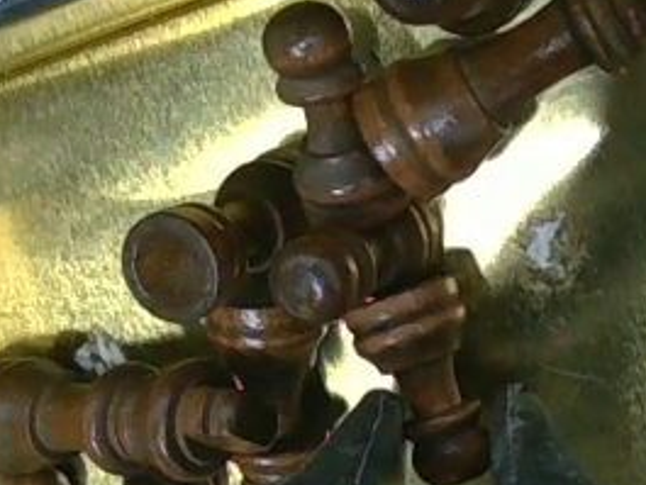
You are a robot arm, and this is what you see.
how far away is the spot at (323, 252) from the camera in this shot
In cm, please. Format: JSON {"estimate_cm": 13}
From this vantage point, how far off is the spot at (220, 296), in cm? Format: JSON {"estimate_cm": 13}
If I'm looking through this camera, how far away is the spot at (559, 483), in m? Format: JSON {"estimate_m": 0.10}
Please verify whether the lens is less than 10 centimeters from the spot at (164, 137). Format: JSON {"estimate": false}
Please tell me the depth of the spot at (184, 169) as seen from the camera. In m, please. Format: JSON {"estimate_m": 0.16}
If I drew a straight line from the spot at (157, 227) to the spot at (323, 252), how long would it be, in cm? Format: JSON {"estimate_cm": 2}
